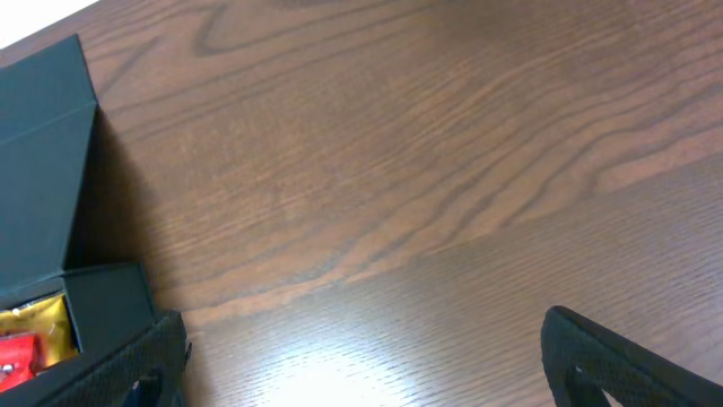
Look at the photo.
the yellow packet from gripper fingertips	0.391 m.
